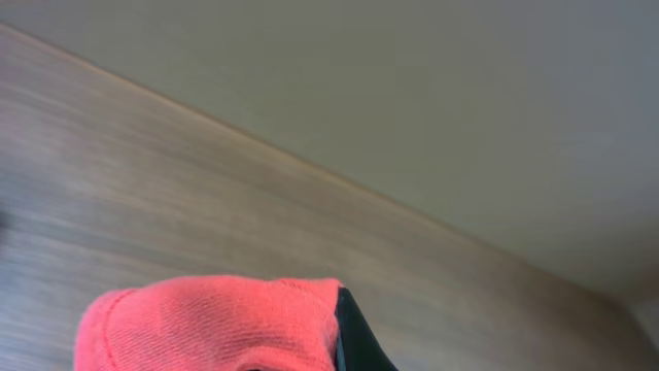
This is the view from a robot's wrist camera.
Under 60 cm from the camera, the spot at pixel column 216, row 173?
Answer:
Yep
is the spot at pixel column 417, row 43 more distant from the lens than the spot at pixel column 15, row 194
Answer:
Yep
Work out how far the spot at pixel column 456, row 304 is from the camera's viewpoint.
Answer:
It's roughly 48.4 cm from the lens.
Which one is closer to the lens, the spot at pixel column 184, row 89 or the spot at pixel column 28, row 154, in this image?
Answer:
The spot at pixel column 28, row 154.
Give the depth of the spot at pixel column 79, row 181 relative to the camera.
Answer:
Its depth is about 31.9 cm.
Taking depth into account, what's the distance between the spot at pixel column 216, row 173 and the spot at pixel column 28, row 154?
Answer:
It comes to 17.8 cm.
